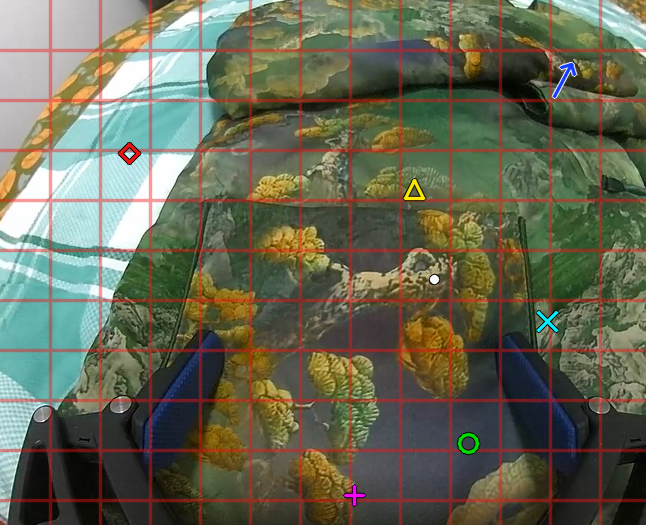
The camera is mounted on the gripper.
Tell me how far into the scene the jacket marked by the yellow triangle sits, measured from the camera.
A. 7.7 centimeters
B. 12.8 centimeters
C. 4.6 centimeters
B
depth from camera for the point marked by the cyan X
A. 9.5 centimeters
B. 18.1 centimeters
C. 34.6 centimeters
A
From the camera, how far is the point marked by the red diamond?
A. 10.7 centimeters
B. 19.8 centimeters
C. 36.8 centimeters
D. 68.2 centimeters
B
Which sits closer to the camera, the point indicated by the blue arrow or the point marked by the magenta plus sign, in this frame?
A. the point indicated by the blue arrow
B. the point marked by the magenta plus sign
B
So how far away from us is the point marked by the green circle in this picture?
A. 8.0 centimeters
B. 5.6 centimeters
A
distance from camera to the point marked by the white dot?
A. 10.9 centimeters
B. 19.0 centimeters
A
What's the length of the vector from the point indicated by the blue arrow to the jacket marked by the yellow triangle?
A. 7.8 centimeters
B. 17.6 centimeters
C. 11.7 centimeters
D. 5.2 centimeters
B
